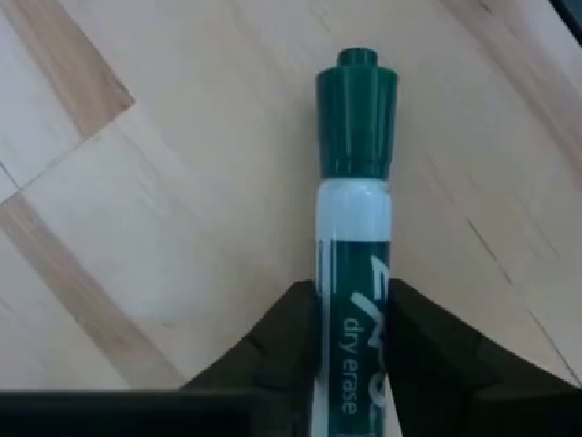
Quick one: depth of the spot at pixel (418,58)?
1: 100 mm
2: 54 mm
1
How far is the spot at pixel (511,41) to the spot at pixel (348,171)?
1: 73 mm
2: 51 mm
2
Judging from the image, how far is the spot at pixel (433,45) from the spot at pixel (418,58)? Roughly is fine.
5 mm.
Estimate the true distance between the spot at pixel (511,55) and the spot at pixel (501,277).
1: 52 mm
2: 19 mm
3: 37 mm
4: 26 mm
1
How far is the spot at pixel (433,45) from where the picture was taken?
1: 43 mm
2: 66 mm
3: 100 mm
4: 153 mm
3
what is distance of the spot at pixel (348,171) to the camera
1: 188 mm
2: 92 mm
2
The spot at pixel (462,169) — depth?
1: 164 mm
2: 266 mm
3: 101 mm
3
